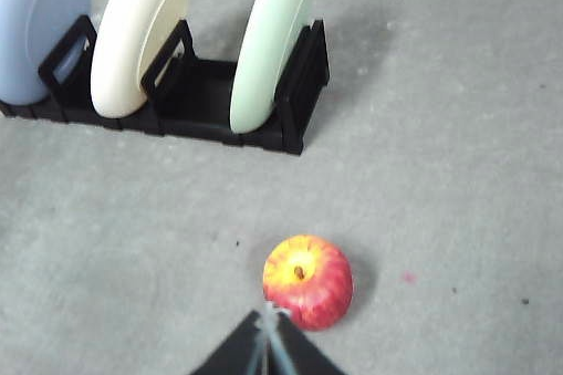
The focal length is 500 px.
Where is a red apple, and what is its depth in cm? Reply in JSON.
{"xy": [308, 281], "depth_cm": 37.2}
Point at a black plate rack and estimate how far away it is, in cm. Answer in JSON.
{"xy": [176, 93], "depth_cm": 58.9}
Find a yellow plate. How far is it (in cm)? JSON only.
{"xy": [139, 35], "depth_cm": 44.8}
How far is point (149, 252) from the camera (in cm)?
48.3
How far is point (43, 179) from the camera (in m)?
0.57
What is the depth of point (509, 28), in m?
0.56
